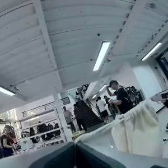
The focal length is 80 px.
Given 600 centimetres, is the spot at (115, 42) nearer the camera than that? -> Yes.
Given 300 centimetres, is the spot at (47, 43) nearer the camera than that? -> Yes.
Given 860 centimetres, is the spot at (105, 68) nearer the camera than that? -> Yes.
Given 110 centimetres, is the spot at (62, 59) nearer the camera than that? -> No.
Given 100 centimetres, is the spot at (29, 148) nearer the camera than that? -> No.
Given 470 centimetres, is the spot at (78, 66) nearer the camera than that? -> Yes.
